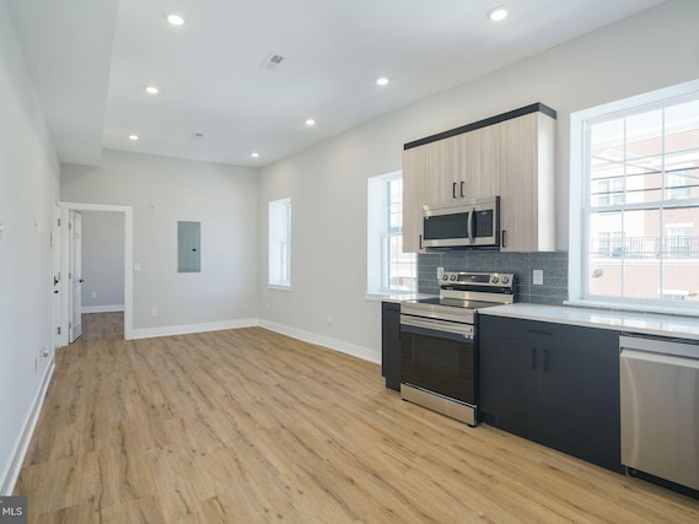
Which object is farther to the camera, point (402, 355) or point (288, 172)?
point (288, 172)

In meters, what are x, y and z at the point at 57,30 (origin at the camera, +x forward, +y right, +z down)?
(2.50, -1.82, -1.45)

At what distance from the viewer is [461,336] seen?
320 cm

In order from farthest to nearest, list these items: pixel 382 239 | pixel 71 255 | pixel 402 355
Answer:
1. pixel 71 255
2. pixel 382 239
3. pixel 402 355

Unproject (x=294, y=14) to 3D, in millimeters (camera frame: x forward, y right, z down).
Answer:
(2781, -379, -1689)

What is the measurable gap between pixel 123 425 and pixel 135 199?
14.0ft

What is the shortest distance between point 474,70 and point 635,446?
306cm

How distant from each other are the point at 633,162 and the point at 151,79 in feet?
13.3

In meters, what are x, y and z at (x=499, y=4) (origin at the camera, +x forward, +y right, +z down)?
(2.72, 0.98, -1.69)

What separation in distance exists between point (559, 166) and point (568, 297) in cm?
102

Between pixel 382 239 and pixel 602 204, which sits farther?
pixel 382 239

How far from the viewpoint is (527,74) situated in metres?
3.45

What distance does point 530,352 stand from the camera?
9.29 ft

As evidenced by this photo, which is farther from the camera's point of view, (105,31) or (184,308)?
(184,308)

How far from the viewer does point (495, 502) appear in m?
2.17

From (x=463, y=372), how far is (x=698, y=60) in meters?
2.51

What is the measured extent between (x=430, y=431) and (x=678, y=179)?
2.42 meters

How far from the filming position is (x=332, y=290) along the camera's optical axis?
5.64 metres

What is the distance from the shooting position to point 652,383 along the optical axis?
7.55 feet

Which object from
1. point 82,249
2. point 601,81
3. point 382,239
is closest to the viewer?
point 601,81

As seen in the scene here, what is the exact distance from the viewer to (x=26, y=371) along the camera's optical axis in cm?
292

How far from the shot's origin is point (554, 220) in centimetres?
323

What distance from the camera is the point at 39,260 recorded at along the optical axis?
3.62m
